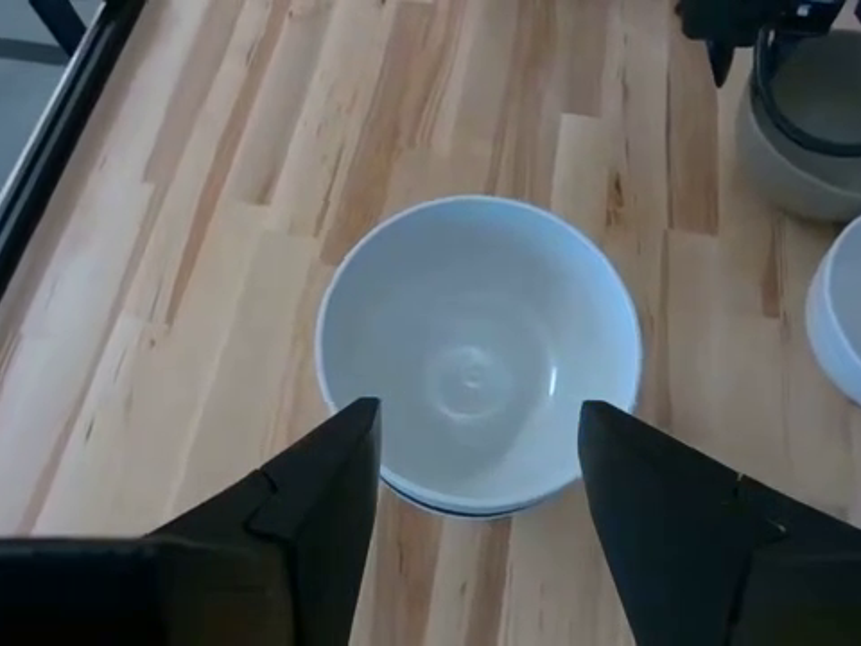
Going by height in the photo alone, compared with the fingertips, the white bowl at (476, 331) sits higher.
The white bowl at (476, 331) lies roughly 23.1cm from the fingertips.
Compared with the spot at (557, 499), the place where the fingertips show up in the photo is higher.
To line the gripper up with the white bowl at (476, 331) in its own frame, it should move 1.1cm right and 6.2cm down.
